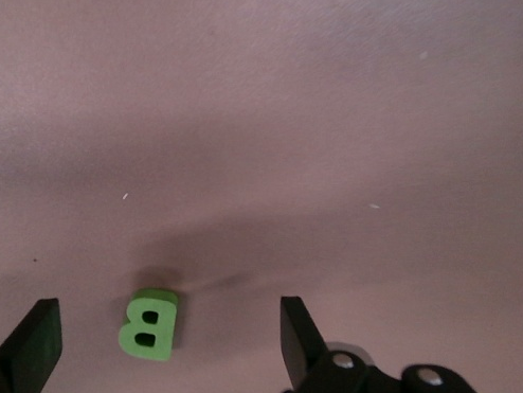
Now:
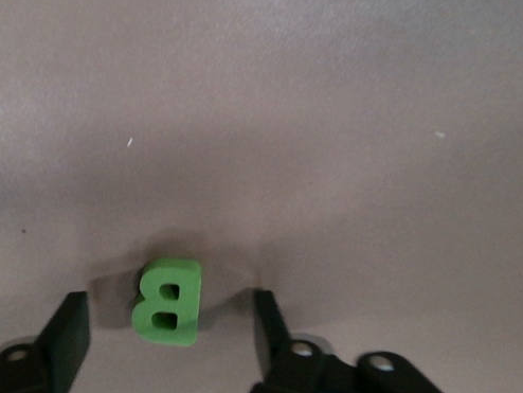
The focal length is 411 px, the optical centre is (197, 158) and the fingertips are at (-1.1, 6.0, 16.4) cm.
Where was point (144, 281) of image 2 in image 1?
[130, 306]
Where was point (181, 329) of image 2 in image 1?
[158, 347]
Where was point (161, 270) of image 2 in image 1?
[144, 300]
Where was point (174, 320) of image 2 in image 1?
[152, 340]
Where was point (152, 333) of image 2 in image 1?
[135, 348]
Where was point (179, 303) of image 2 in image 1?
[157, 327]
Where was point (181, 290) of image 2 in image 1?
[159, 317]
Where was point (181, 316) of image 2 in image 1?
[159, 337]
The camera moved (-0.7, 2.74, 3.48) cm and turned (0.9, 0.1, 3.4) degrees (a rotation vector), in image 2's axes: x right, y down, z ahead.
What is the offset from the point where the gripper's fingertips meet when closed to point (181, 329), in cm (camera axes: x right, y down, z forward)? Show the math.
Match in image 1: (158, 347)
Lens distortion: small
With the camera's turn undone = (158, 347) rotated by (-0.9, -0.1, -3.4) degrees = (169, 357)
Parallax in y = 357 - 329 = 28 px
Pixels from centre = 357 - 158 = 199 px
Depth = (focal length × move down - pixels from centre × move ahead) / parallax = (411 × 2.74 - 199 × 3.48) / 28 = (1126.14 - 692.52) / 28 = 433.62 / 28 = 15.5 cm
Right of the camera = (x - centre x) × depth / focal length = (181 - 197) × 15.5 / 411 = -0.6 cm
Down from the camera = (y - centre y) × depth / focal length = (329 - 158) × 15.5 / 411 = 6.4 cm
From the fingertips = (right, down, depth) - fingertips = (-0.6, 6.4, 15.5) - (-1.1, 6.0, 16.4) = (0.5, 0.4, -0.9) cm
Would the fingertips close on that exact spot? yes
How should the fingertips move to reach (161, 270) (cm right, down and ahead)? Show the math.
Match in image 1: (144, 300)
Lens distortion: small
With the camera's turn undone = (144, 300) rotated by (-0.9, -0.1, -3.4) degrees = (152, 310)
Parallax in y = 310 - 270 = 40 px
Pixels from centre = 310 - 158 = 152 px
Depth = (focal length × move down - pixels from centre × move ahead) / parallax = (411 × 2.74 - 152 × 3.48) / 40 = (1126.14 - 528.96) / 40 = 597.18 / 40 = 14.9 cm
Right of the camera = (x - centre x) × depth / focal length = (161 - 197) × 14.9 / 411 = -1.3 cm
Down from the camera = (y - centre y) × depth / focal length = (270 - 158) × 14.9 / 411 = 4.1 cm
From the fingertips = (right, down, depth) - fingertips = (-1.3, 4.1, 14.9) - (-1.1, 6.0, 16.4) = (-0.2, -1.9, -1.5) cm
Would the fingertips close on that exact spot? no
